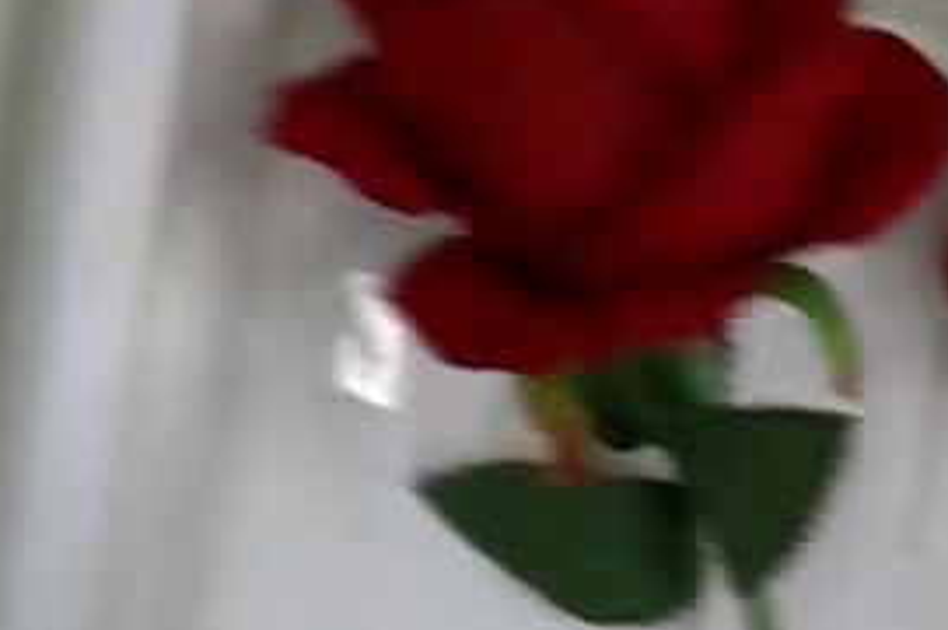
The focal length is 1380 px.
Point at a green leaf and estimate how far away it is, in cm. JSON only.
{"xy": [603, 547], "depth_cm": 24.8}
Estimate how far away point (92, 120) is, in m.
0.193
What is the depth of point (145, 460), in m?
0.231
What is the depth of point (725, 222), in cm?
18.1
